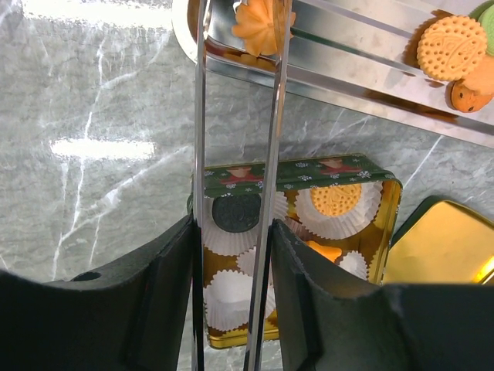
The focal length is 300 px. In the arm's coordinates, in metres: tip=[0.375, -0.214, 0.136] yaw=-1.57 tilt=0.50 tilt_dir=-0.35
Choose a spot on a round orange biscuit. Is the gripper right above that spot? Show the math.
Round orange biscuit: at (451, 49)
Going straight down, the gripper lands at: (214, 151)
Gap right in the image ≈ 0.182 m
Gap up in the image ≈ 0.081 m
Image right, in the arm's axes = (cos(yaw), sin(yaw)) = (cos(-1.57), sin(-1.57)) = (0.001, -1.000)
Image up, in the arm's axes = (-sin(yaw), cos(yaw)) = (1.000, 0.001)
Move = gap right × image right + gap up × image up = 0.182 × (0.001, -1.000) + 0.081 × (1.000, 0.001) = (0.081, -0.182) m
Goal = tip + move = (0.375, -0.214) + (0.081, -0.182) = (0.456, -0.396) m
Distance to move = √(0.081² + (-0.182)²) = 0.199 m
Lined up (within 0.02 m)? 0.199 ≥ 0.02, so no
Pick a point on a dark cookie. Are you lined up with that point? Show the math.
Dark cookie: at (235, 214)
Going straight down, the gripper lands at: (214, 151)
Gap right in the image ≈ 0.016 m
Gap up in the image ≈ -0.054 m
Image right, in the arm's axes = (cos(yaw), sin(yaw)) = (cos(-1.57), sin(-1.57)) = (0.001, -1.000)
Image up, in the arm's axes = (-sin(yaw), cos(yaw)) = (1.000, 0.001)
Move = gap right × image right + gap up × image up = 0.016 × (0.001, -1.000) + (-0.054) × (1.000, 0.001) = (-0.054, -0.016) m
Goal = tip + move = (0.375, -0.214) + (-0.054, -0.016) = (0.321, -0.230) m
Distance to move = √((-0.054)² + (-0.016)²) = 0.056 m
Lined up (within 0.02 m)? 0.056 ≥ 0.02, so no
